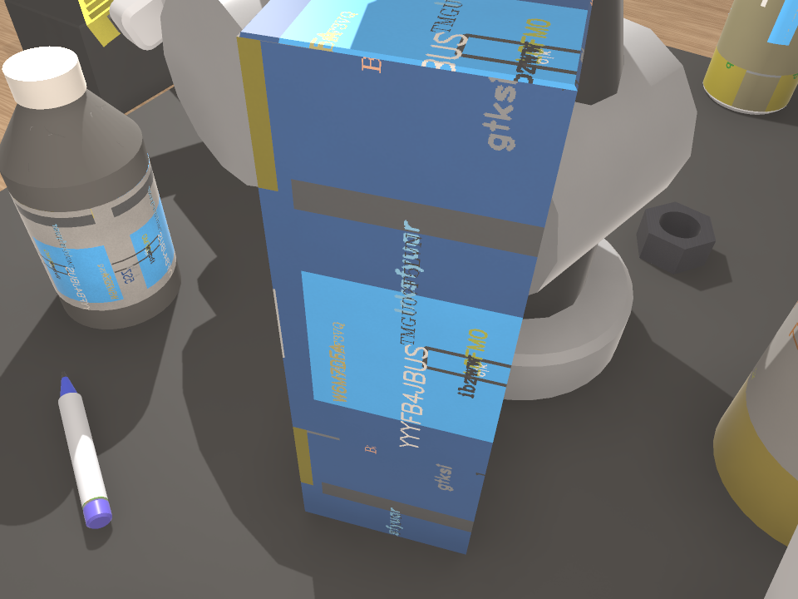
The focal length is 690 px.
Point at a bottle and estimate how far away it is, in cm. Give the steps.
Pixel: (86, 194)
Edge pixels: (24, 51), (147, 319)
Size in the image = √((147 − 24)² + (319 − 51)²) = 295 px
Physical size ≈ 14.2 cm
Distance = focal length × physical size / size in the image = 690 × 14.2 / 295 = 33.2 cm
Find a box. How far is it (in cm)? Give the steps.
Pixel: (405, 234)
Edge pixels: (262, 213), (532, 278)
Size in the image = √((532 − 262)² + (278 − 213)²) = 278 px
Physical size ≈ 7.1 cm
Distance = focal length × physical size / size in the image = 690 × 7.1 / 278 = 17.6 cm
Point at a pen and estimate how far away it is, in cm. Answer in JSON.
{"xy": [83, 457], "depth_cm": 30.7}
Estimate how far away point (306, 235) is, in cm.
18.3
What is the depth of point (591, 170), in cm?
26.1
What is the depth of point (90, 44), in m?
1.497
